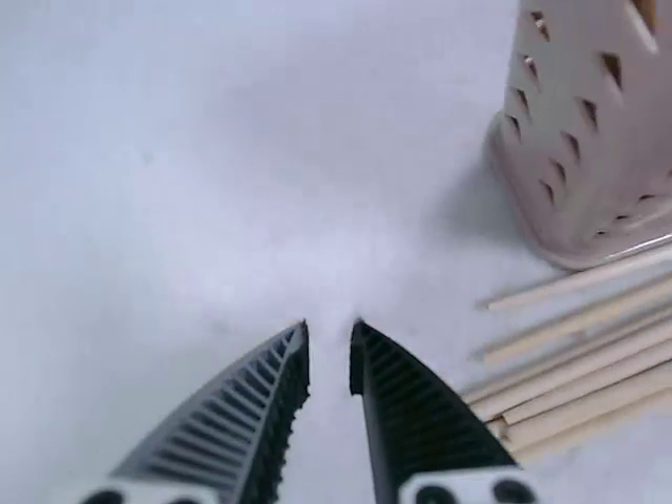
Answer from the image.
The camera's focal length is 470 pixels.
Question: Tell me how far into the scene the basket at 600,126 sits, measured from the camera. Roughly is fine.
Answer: I'd estimate 0.12 m.

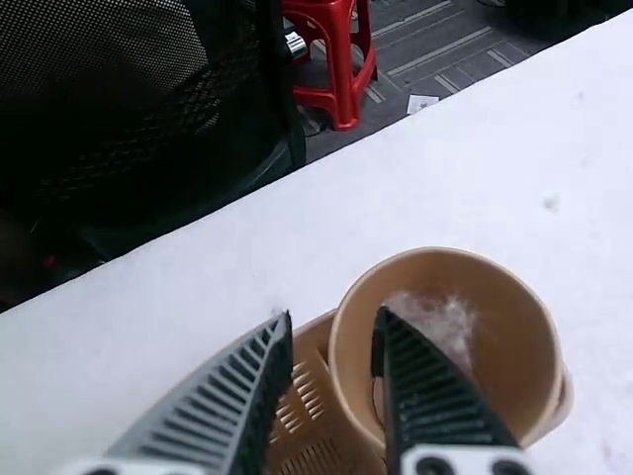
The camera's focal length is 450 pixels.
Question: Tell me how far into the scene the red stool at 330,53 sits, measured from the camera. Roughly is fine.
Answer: I'd estimate 1.24 m.

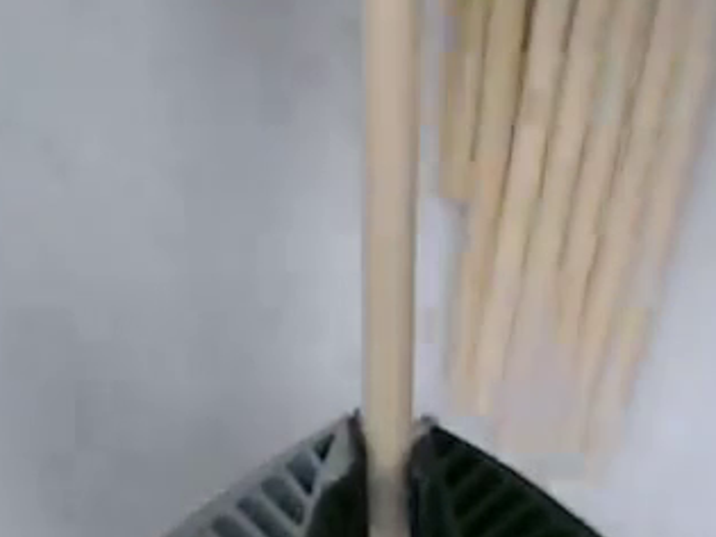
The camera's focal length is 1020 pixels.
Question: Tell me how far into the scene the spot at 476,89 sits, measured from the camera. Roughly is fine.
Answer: I'd estimate 0.17 m.

